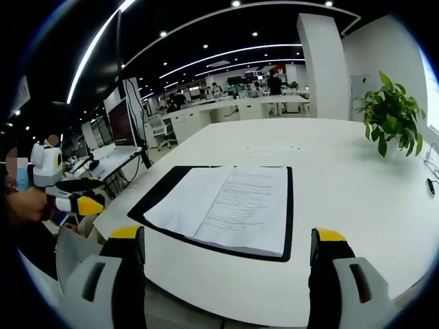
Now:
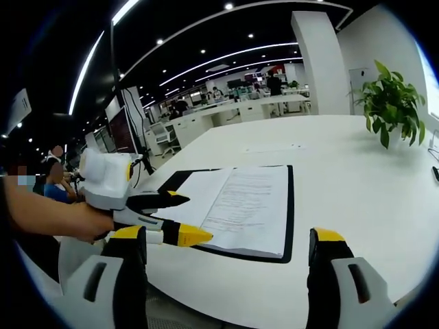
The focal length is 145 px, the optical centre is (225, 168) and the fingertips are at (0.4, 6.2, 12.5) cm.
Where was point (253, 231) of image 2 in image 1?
[254, 230]
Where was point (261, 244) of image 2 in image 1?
[262, 243]
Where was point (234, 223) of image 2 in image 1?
[235, 221]
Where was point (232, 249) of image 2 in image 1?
[234, 247]
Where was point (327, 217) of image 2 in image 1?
[325, 219]
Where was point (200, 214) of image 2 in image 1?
[200, 212]
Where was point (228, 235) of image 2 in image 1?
[229, 233]
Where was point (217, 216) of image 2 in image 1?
[218, 214]
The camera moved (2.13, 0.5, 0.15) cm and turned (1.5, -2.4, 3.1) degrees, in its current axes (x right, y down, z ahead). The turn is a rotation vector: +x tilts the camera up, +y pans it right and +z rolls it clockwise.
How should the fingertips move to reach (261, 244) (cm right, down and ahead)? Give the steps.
Same point in image 1: (262, 243)
Lens distortion: too large to triangulate
Estimated depth ≈ 22.9 cm
Right of the camera ≈ 6.5 cm
Down from the camera ≈ 13.6 cm
Offset = (right, down, depth) - fingertips = (6.5, 13.6, 22.9) - (0.4, 6.2, 12.5) = (6.1, 7.4, 10.4) cm
Between the fingers? no
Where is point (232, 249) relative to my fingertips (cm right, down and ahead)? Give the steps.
Same point in image 1: (234, 247)
Lens distortion: noticeable, but triangulation still works here
Corrected for the turn = (234, 247) rotated by (-1.5, 2.4, -3.1) degrees = (245, 252)
Shift in x = 245 - 232 = 13 px
Pixels from centre = 245 - 225 = 20 px
Depth = (focal length · move right - pixels from centre · move ahead) / shift = (145 · 2.13 - 20 · 0.15) / 13 = (308.85 - 3) / 13 = 305.85 / 13 = 23.5 cm
Right of the camera ≈ 1.4 cm
Down from the camera ≈ 14.7 cm
Offset = (right, down, depth) - fingertips = (1.4, 14.7, 23.5) - (0.4, 6.2, 12.5) = (1.0, 8.5, 11.0) cm
Between the fingers? no
